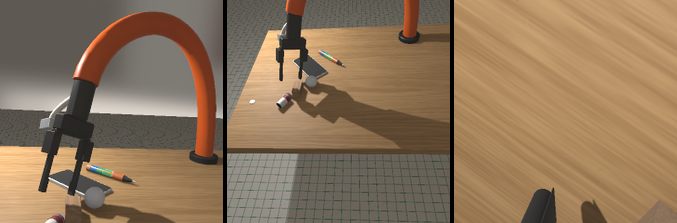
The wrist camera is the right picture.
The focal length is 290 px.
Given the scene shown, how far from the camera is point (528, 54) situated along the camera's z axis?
160 mm

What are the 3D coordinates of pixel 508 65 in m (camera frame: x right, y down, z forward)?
(-0.031, -0.026, 0.168)

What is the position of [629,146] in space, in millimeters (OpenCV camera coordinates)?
(34, 19, 152)

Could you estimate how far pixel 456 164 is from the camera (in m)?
0.22

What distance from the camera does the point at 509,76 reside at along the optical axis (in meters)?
0.17

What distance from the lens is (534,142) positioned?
180 mm

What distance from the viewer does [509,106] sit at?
0.584ft

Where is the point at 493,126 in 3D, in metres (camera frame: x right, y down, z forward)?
(-0.044, 0.009, 0.190)

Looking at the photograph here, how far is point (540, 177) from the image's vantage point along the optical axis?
0.614ft

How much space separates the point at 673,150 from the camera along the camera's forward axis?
0.14 m

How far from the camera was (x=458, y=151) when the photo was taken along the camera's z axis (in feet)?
0.70

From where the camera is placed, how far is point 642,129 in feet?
0.48
